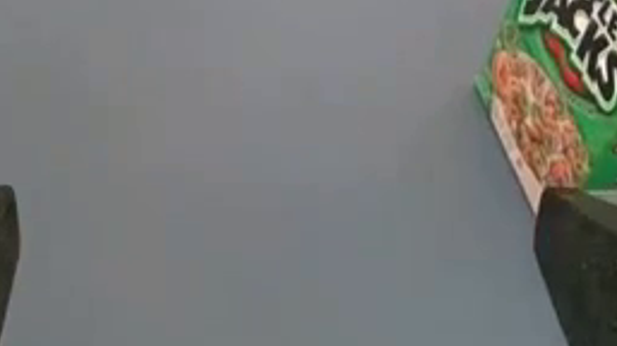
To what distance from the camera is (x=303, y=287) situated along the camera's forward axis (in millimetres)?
270

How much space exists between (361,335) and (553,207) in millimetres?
163

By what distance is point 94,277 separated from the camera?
25.8cm

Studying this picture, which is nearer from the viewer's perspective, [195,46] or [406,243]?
[406,243]

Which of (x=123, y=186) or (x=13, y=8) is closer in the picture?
(x=123, y=186)

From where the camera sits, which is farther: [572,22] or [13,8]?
[13,8]

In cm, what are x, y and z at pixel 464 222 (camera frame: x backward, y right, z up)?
(-29.6, 5.5, -1.7)

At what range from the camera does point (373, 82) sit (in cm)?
32.5

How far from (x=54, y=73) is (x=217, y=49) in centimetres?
6.8

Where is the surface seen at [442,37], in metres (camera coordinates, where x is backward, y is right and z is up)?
(-0.347, 0.058, 0.060)

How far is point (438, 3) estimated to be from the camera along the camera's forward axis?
1.178 ft

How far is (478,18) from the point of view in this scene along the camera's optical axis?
0.358m

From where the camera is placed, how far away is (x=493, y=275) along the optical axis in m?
0.286

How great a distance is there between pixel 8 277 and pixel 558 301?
0.239 feet

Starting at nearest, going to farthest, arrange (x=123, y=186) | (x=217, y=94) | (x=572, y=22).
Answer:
(x=572, y=22) → (x=123, y=186) → (x=217, y=94)

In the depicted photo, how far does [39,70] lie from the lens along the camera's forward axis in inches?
11.79

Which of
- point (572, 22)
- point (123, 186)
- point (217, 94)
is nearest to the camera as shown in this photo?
point (572, 22)

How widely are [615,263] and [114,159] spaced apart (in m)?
0.217

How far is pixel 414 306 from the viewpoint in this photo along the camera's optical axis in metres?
0.274

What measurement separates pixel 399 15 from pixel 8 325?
209 millimetres

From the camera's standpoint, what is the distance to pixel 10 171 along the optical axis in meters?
0.272

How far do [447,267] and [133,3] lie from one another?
0.169 m

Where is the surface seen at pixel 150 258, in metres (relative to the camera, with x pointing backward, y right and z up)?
(-0.265, -0.055, -0.029)
